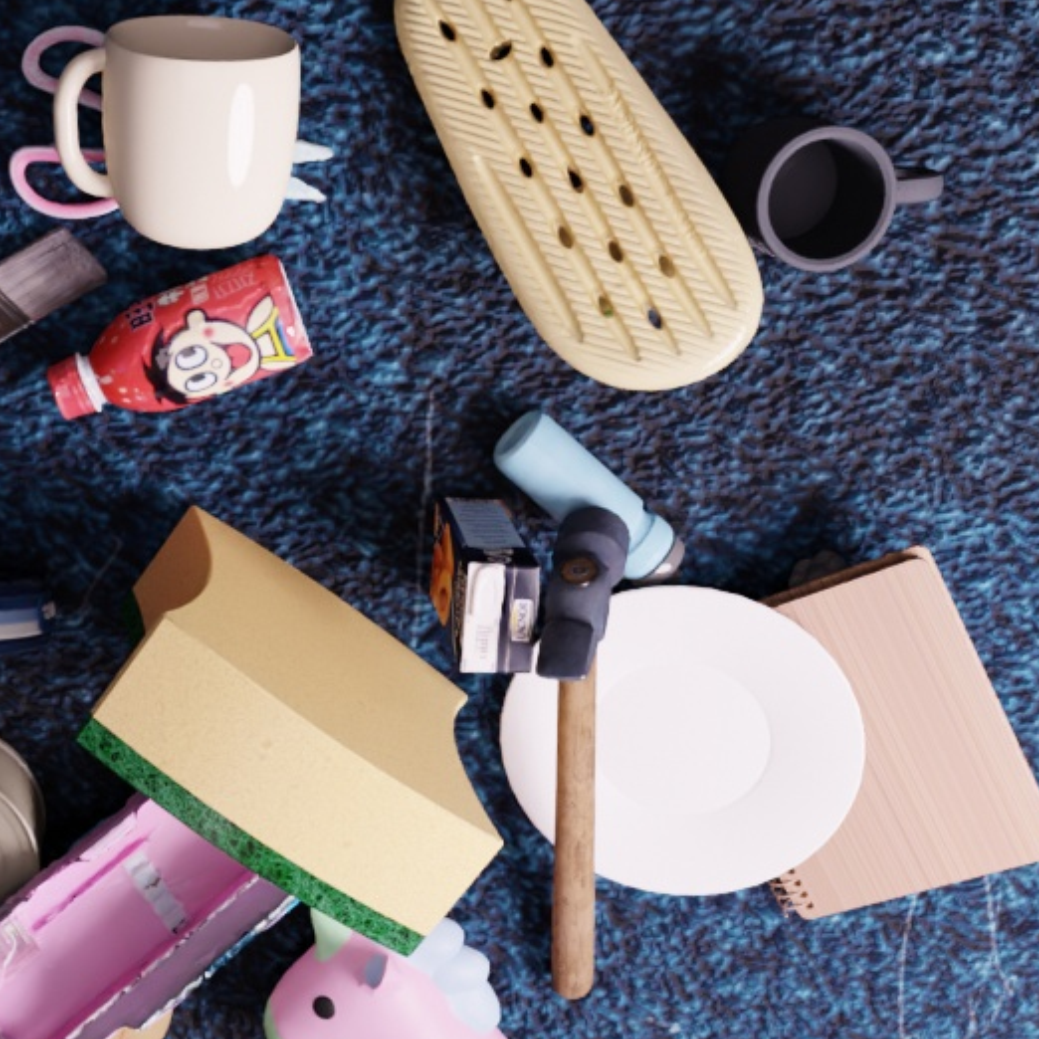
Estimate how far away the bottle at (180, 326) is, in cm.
97.4
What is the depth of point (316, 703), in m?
0.916
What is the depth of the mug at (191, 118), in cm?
90.6
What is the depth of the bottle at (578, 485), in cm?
102.9
